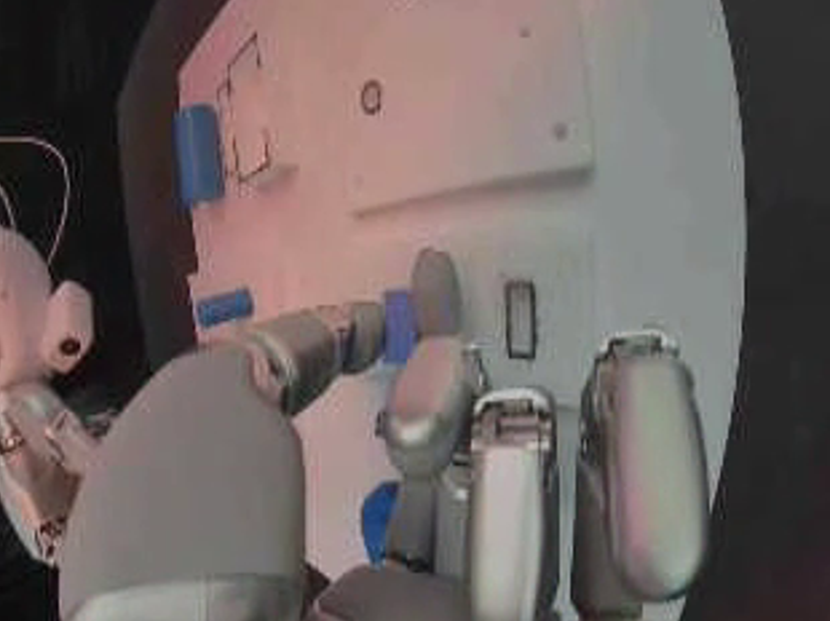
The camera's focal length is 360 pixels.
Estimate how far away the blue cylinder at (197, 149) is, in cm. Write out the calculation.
Actual span ≈ 6.3 cm
Opposite edges: (194, 105), (202, 201)
Span in pixels = √((202 − 194)² + (201 − 105)²) = 96 px
Distance = focal length × actual span ÷ span in pixels = 360 × 6.3 ÷ 96 = 23.6 cm
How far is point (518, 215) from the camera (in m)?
0.122
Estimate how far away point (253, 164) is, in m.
0.196
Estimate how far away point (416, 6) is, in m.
0.121
